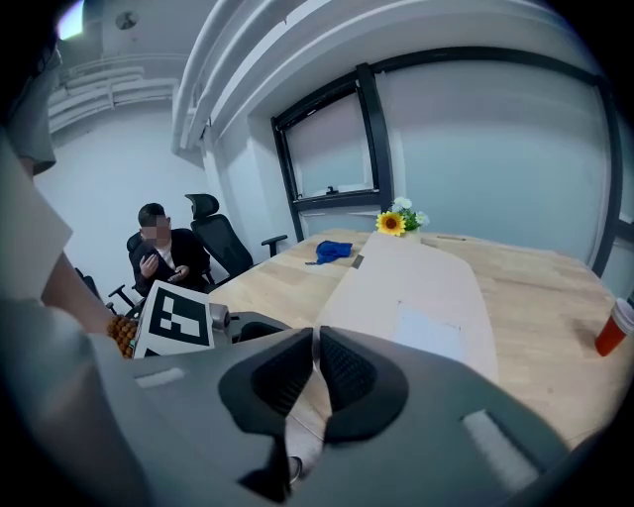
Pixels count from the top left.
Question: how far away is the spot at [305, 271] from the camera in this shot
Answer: 50.7 centimetres.

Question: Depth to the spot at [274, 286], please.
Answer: 45.7 centimetres.

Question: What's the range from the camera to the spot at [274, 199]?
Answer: 130.0 centimetres.

